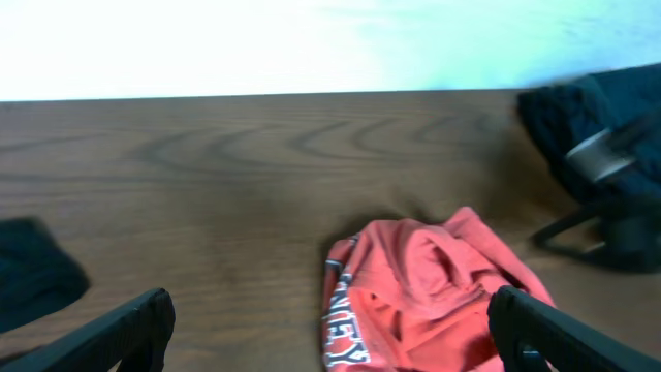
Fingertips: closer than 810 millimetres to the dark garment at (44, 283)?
yep
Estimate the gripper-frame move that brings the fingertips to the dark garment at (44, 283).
left: 269 millimetres, down: 146 millimetres, forward: 167 millimetres
